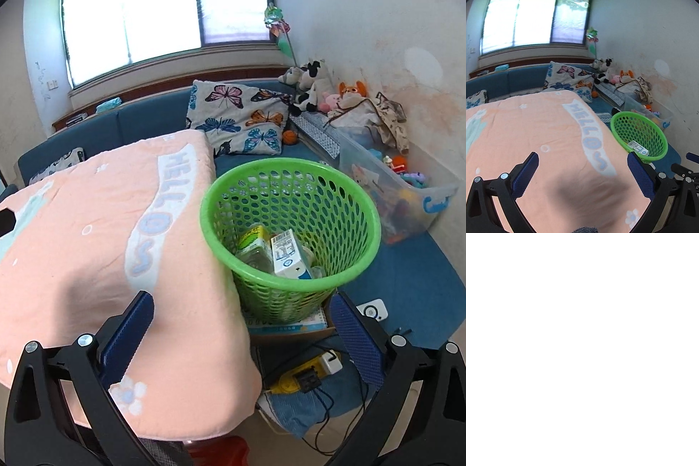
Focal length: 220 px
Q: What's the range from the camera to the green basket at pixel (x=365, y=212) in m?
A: 0.304
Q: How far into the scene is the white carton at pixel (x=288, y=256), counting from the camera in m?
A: 0.306
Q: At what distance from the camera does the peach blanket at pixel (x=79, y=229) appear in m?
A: 0.341
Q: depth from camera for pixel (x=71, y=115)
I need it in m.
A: 1.229
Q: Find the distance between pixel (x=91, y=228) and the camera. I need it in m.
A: 0.338
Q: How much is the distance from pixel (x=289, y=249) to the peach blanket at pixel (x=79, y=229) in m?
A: 0.376
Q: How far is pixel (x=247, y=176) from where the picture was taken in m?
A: 0.393
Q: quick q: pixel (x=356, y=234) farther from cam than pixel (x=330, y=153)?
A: No.
